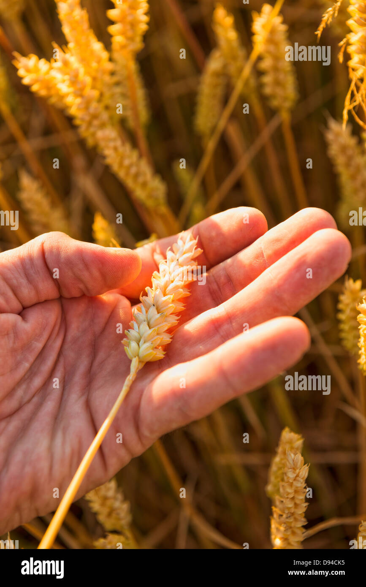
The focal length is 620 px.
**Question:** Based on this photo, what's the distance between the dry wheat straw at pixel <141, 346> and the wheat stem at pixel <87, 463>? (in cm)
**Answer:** ~4.9 cm

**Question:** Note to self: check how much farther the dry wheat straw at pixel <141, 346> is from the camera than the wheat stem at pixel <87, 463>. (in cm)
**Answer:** ~3.5 cm

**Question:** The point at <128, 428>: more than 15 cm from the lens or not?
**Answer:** yes

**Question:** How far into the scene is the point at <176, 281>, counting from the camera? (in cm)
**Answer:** ~23.7 cm

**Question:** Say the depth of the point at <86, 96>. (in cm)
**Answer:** ~24.2 cm

